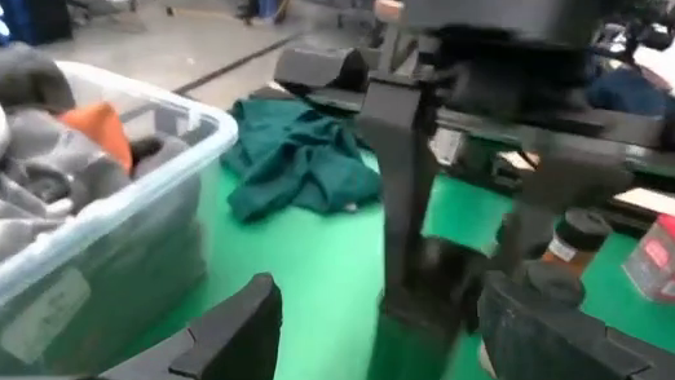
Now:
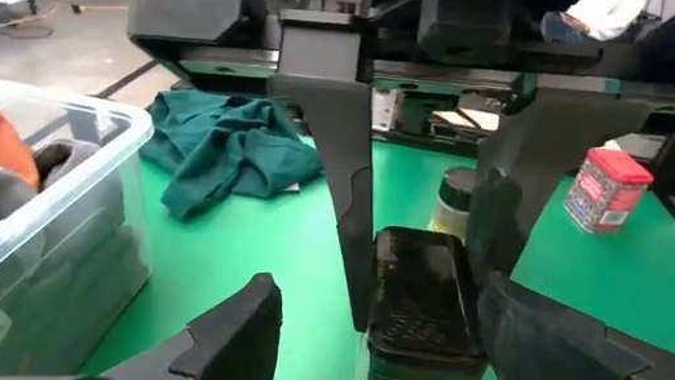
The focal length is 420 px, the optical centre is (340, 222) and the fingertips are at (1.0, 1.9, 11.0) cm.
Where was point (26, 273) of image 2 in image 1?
[112, 251]
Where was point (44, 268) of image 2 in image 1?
[126, 248]
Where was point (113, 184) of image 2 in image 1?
[194, 181]
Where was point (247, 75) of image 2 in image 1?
[345, 109]
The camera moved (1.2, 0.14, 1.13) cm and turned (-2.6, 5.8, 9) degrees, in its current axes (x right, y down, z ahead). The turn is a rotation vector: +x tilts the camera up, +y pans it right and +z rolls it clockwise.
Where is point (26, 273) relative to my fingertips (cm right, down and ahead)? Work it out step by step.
Same point in image 1: (112, 251)
Lens distortion: small
Corrected for the turn = (112, 251) rotated by (2.6, -5.8, -9) degrees = (61, 274)
Shift in x = 61 - 26 = 35 px
Pixels from centre = 61 - 340 = -279 px
Depth = (focal length * move right - pixels from centre * move ahead) / shift = (420 * 1.2 - (-279) * 1.13) / 35 = (504 - (-315.27)) / 35 = 819.27 / 35 = 23.4 cm
Right of the camera ≈ -17.7 cm
Down from the camera ≈ 2.9 cm
Offset = (right, down, depth) - fingertips = (-17.7, 2.9, 23.4) - (1.0, 1.9, 11.0) = (-18.7, 1.0, 12.4) cm
Is that point where the fingertips would close? no
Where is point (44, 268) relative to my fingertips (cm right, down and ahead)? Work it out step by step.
Same point in image 1: (126, 248)
Lens distortion: small
Corrected for the turn = (126, 248) rotated by (2.6, -5.8, -9) degrees = (76, 268)
Shift in x = 76 - 44 = 32 px
Pixels from centre = 76 - 340 = -264 px
Depth = (focal length * move right - pixels from centre * move ahead) / shift = (420 * 1.2 - (-264) * 1.13) / 32 = (504 - (-298.32)) / 32 = 802.32 / 32 = 25.1 cm
Right of the camera ≈ -17.9 cm
Down from the camera ≈ 2.8 cm
Offset = (right, down, depth) - fingertips = (-17.9, 2.8, 25.1) - (1.0, 1.9, 11.0) = (-18.9, 0.9, 14.1) cm
Is that point where the fingertips would close? no
